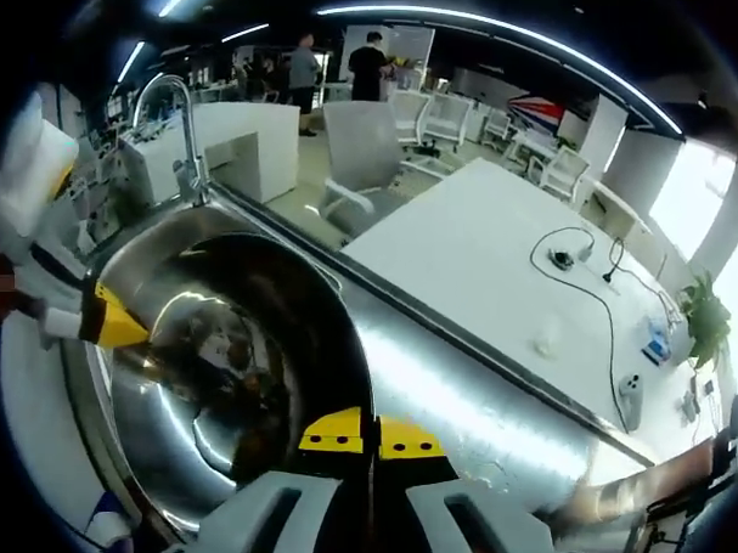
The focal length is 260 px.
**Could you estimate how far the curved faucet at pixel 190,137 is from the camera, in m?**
The curved faucet at pixel 190,137 sits 0.365m from the camera.

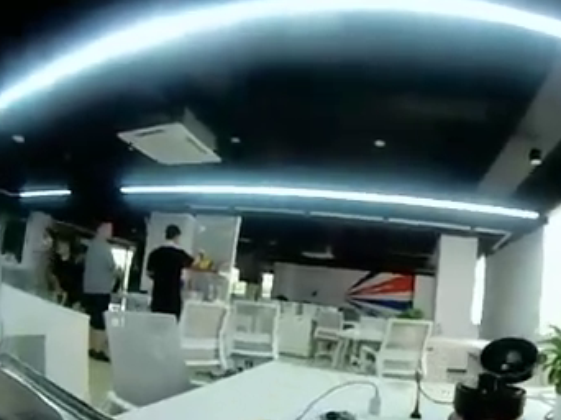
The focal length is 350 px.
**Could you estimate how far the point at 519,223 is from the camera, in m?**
The point at 519,223 sits 4.394m from the camera.

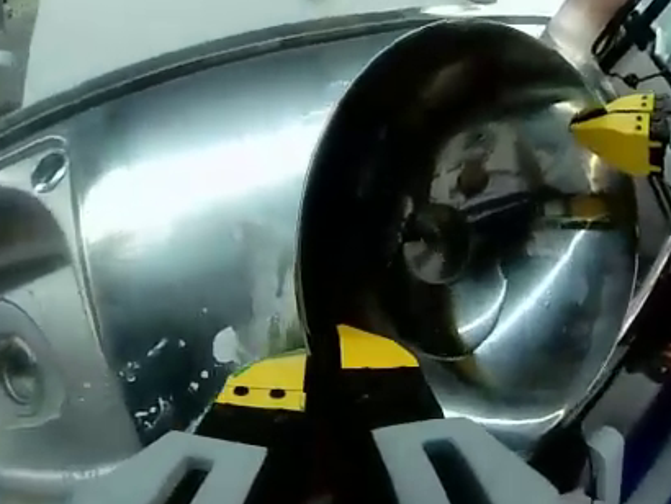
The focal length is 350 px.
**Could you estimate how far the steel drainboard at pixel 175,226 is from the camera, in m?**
The steel drainboard at pixel 175,226 sits 0.220m from the camera.

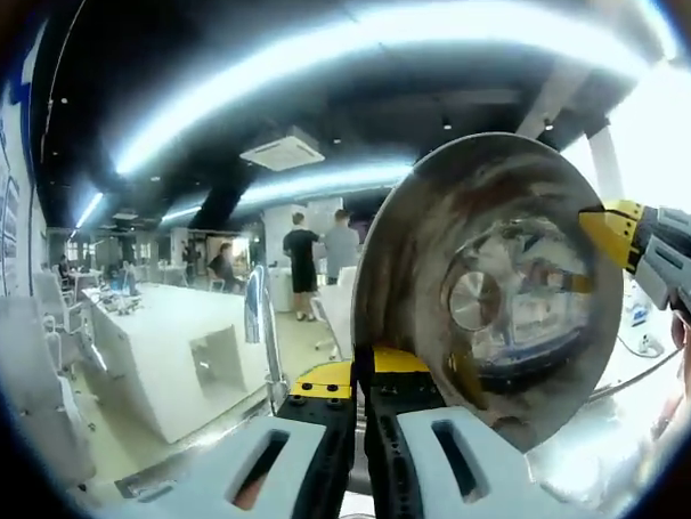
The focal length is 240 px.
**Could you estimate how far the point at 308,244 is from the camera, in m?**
The point at 308,244 sits 3.672m from the camera.

